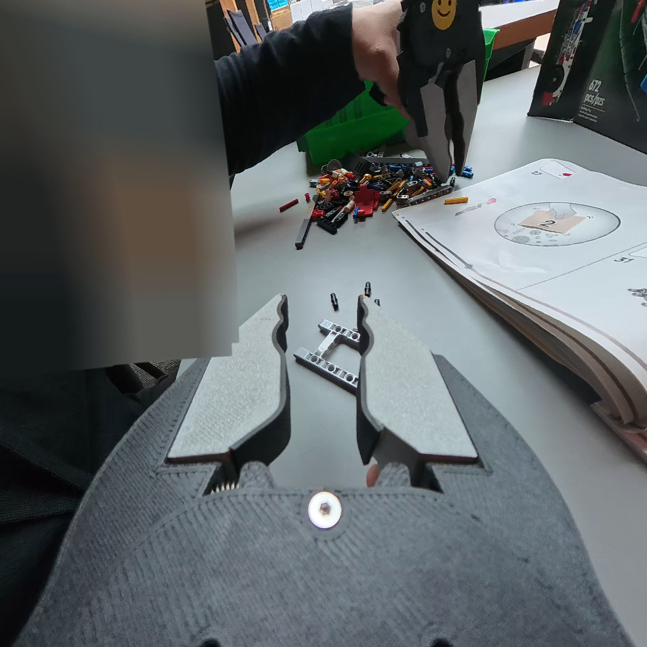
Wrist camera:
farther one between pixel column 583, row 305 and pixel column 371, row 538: pixel column 583, row 305
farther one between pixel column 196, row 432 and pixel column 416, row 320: pixel column 416, row 320
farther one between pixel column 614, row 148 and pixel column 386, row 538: pixel column 614, row 148
